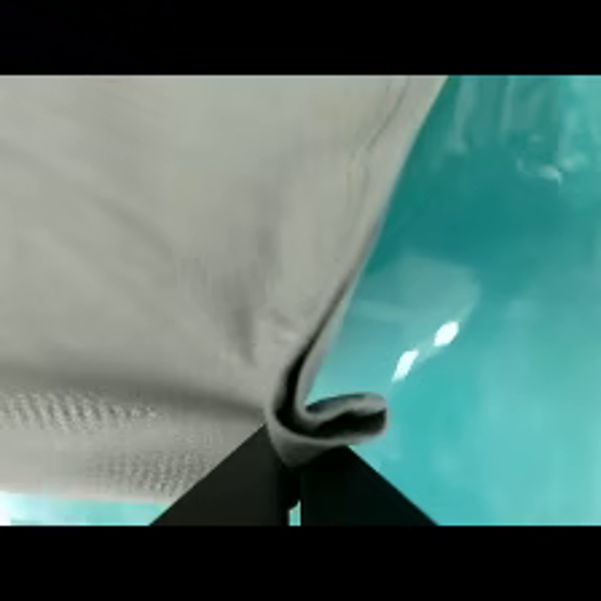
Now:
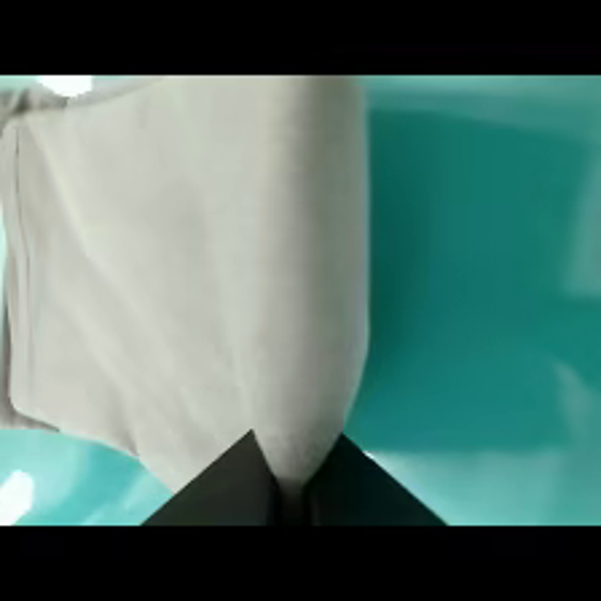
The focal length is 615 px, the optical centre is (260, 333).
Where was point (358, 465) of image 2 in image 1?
on the gripper
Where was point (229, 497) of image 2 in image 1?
on the gripper
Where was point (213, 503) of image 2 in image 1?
on the gripper
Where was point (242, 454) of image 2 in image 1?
on the gripper
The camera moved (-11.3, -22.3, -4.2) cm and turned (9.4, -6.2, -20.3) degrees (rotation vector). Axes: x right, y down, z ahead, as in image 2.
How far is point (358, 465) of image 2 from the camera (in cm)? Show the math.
Match in image 1: it moves with the camera, so can't triangulate
Estimated depth ≈ 13.1 cm
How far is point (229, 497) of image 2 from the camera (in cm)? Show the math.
Match in image 1: it moves with the camera, so can't triangulate
Estimated depth ≈ 11.4 cm
